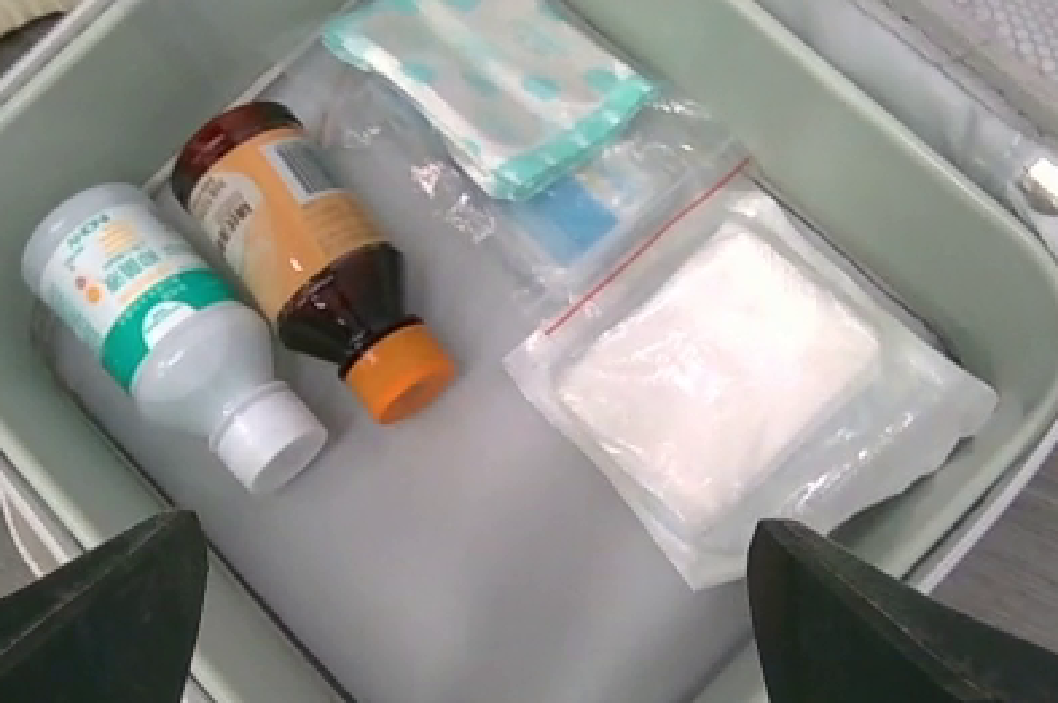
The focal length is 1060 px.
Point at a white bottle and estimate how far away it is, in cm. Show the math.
Location: (111, 266)
Opposite edges: (54, 211), (301, 469)
Size in pixels = √((301 - 54)² + (469 - 211)²) = 357 px
Physical size ≈ 10.4 cm
Distance = focal length × physical size / size in pixels = 1060 × 10.4 / 357 = 30.9 cm
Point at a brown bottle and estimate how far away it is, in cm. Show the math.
Location: (296, 234)
Opposite edges: (212, 122), (420, 406)
Size in pixels = √((420 - 212)² + (406 - 122)²) = 352 px
Physical size ≈ 10.3 cm
Distance = focal length × physical size / size in pixels = 1060 × 10.3 / 352 = 31.0 cm
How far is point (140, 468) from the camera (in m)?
0.338
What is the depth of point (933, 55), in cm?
24.8
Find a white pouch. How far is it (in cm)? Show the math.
Location: (731, 376)
Opposite edges: (637, 252), (860, 510)
Size in pixels = √((860 - 637)² + (510 - 252)²) = 341 px
Physical size ≈ 9.8 cm
Distance = focal length × physical size / size in pixels = 1060 × 9.8 / 341 = 30.5 cm
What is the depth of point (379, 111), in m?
0.342
